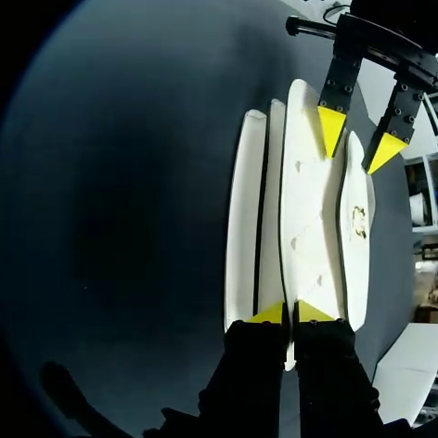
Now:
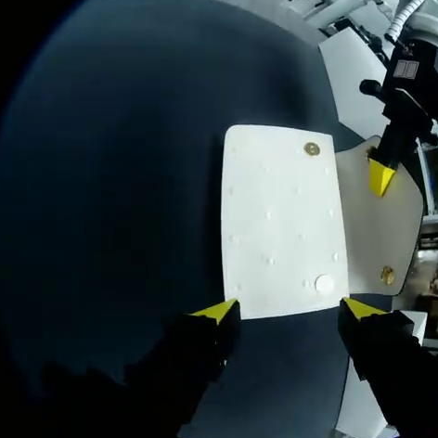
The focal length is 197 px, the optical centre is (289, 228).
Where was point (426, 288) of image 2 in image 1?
[424, 298]
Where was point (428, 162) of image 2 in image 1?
[433, 172]
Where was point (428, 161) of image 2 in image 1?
[433, 170]
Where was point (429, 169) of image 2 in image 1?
[433, 179]
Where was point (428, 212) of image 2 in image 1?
[432, 223]
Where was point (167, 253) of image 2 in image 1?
[170, 257]
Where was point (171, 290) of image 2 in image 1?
[175, 316]
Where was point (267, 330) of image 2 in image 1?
hidden
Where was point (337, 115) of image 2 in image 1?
[366, 110]
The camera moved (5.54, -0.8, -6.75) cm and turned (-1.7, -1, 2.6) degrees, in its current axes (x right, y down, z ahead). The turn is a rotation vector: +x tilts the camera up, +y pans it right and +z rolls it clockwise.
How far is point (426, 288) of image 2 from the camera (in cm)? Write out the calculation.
In image 1: (424, 298)
Lens distortion: too large to triangulate
Estimated depth ~ 292.6 cm
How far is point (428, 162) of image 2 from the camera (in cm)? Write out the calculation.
In image 1: (433, 172)
Lens distortion: too large to triangulate
Estimated depth ~ 221.1 cm
